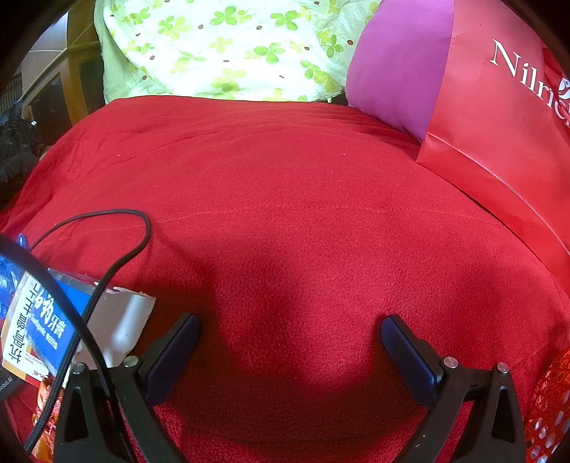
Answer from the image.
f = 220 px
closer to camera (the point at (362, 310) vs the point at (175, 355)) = point at (175, 355)
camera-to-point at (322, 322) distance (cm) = 10.5
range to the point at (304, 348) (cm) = 9.7
